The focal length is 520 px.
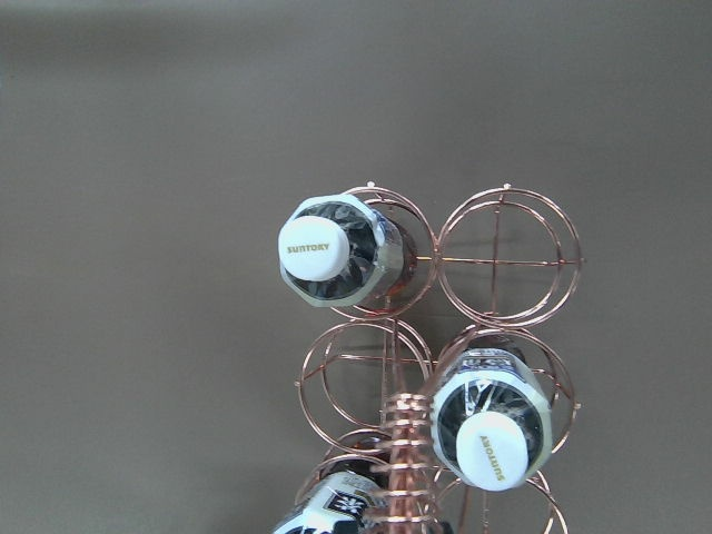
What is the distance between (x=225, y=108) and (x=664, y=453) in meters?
0.48

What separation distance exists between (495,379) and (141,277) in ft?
1.08

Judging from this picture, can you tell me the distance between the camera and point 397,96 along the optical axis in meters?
0.44

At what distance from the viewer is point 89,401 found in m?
0.46

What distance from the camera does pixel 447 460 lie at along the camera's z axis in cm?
25.6

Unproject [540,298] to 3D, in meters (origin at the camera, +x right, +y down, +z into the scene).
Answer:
(0.156, 0.024, 0.439)

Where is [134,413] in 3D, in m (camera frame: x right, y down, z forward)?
(-0.196, 0.126, 0.455)

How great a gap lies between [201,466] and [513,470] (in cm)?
31.2

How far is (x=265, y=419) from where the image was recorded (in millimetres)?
450

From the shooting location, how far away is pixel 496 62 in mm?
437

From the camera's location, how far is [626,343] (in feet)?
1.43

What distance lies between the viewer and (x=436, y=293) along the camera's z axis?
0.44m

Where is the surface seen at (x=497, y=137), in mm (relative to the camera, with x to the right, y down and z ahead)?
(120, -112, 438)

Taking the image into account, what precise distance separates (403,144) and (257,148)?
0.12 m

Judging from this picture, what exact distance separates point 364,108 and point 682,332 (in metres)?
0.33

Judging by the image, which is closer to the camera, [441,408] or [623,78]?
[441,408]

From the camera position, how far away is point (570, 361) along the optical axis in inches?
17.25

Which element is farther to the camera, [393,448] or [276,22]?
[276,22]

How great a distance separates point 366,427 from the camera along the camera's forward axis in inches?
17.12

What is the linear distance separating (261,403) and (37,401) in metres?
0.20
